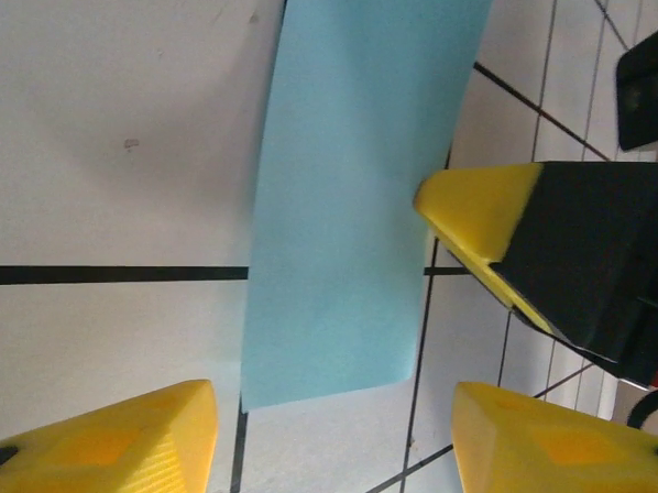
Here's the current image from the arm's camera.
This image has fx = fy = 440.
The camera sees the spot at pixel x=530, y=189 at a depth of 13.1 centimeters.
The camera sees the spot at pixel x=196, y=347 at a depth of 12.2 centimeters.
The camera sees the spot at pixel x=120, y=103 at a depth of 9.9 centimeters.
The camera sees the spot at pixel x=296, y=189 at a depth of 14.0 centimeters.
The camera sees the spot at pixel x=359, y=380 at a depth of 17.6 centimeters.
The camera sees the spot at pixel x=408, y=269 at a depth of 18.6 centimeters.
